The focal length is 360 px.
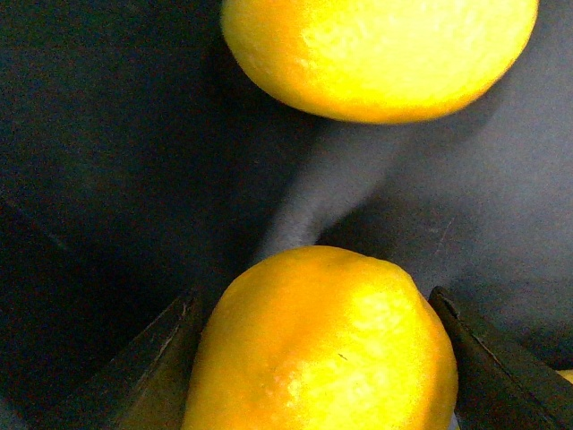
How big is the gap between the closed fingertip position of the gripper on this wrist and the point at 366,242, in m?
0.030

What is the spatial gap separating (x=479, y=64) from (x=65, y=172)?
0.515 ft

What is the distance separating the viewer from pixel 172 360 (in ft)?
0.245

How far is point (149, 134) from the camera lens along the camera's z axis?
13.7cm

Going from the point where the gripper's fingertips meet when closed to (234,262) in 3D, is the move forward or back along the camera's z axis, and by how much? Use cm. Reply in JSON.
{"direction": "forward", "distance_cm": 3.3}

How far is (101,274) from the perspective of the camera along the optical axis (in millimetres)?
153

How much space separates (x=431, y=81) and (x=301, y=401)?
6.6 cm

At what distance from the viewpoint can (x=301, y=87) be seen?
7.6 cm

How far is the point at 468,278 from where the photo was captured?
0.111m

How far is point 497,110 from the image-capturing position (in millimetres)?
103

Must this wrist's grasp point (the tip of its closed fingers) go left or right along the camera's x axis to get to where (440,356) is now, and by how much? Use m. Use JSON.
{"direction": "right", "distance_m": 0.025}

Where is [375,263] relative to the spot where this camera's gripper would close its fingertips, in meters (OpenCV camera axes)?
(0.013, -0.012, -0.017)

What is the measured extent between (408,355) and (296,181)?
0.069m

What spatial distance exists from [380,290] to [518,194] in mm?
62

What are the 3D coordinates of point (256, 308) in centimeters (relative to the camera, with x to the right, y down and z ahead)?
(-0.6, 1.9, 7.6)

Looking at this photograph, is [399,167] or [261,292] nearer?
[261,292]

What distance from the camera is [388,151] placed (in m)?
0.113

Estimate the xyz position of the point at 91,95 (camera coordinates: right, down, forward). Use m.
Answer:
(-0.079, -0.050, 0.143)

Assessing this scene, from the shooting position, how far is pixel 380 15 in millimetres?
64

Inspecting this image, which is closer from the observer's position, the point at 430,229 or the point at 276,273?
the point at 276,273

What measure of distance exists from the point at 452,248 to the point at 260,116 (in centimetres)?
7.7

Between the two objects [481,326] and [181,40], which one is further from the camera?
[181,40]

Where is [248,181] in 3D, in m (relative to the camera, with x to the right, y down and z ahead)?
(-0.014, -0.014, 0.128)

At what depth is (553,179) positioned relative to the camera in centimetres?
10.2

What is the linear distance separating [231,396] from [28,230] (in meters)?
0.140
